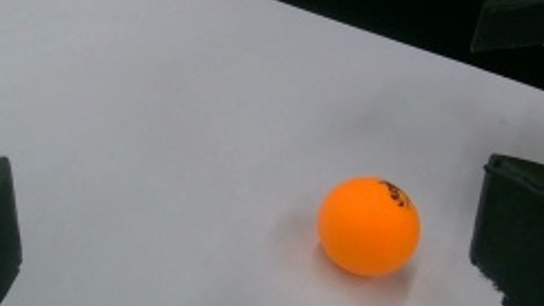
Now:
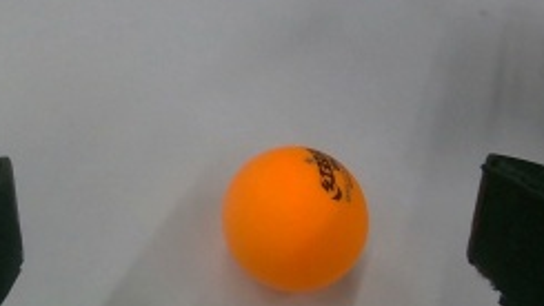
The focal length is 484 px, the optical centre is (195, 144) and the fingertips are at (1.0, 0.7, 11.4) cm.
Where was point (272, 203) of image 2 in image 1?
[357, 205]
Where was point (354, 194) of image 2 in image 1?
[411, 206]
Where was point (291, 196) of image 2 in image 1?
[370, 201]
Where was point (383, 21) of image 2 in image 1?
[423, 120]
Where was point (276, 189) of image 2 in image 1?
[358, 198]
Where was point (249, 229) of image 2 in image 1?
[340, 223]
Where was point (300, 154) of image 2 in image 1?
[374, 179]
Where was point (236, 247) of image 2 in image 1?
[327, 240]
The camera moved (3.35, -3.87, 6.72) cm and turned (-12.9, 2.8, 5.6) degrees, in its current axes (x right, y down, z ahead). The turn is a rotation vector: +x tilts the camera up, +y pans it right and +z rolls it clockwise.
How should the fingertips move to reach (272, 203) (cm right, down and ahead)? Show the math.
Same point in image 1: (357, 205)
Lens distortion: small
With the camera's turn undone = (357, 205) rotated by (12.9, -2.8, -5.6) degrees = (331, 81)
Disparity in y = 81 - 203 = -122 px
Pixels from centre = 81 - 144 = -63 px
Depth = (focal length * move down - pixels from centre * move ahead) / disparity = (484 * (-3.87) - (-63) * 6.72) / (-122) = (-1873.08 - (-423.36)) / (-122) = -1449.72 / (-122) = 11.9 cm
Right of the camera = (x - centre x) * depth / focal length = (272 - 195) * 11.9 / 484 = 1.9 cm
Down from the camera = (y - centre y) * depth / focal length = (203 - 144) * 11.9 / 484 = 1.5 cm
Offset = (right, down, depth) - fingertips = (1.9, 1.5, 11.9) - (1.0, 0.7, 11.4) = (0.9, 0.8, 0.5) cm
Between the fingers? yes
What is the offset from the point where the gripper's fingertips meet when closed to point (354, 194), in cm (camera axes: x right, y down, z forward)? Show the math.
Same point in image 1: (411, 206)
Lens distortion: small
With the camera's turn undone = (411, 206) rotated by (12.9, -2.8, -5.6) degrees = (383, 77)
Disparity in y = 77 - 194 = -117 px
Pixels from centre = 77 - 144 = -67 px
Depth = (focal length * move down - pixels from centre * move ahead) / disparity = (484 * (-3.87) - (-67) * 6.72) / (-117) = (-1873.08 - (-450.24)) / (-117) = -1422.84 / (-117) = 12.2 cm
Right of the camera = (x - centre x) * depth / focal length = (354 - 195) * 12.2 / 484 = 4.0 cm
Down from the camera = (y - centre y) * depth / focal length = (194 - 144) * 12.2 / 484 = 1.3 cm
Offset = (right, down, depth) - fingertips = (4.0, 1.3, 12.2) - (1.0, 0.7, 11.4) = (3.0, 0.6, 0.8) cm
Between the fingers? maybe
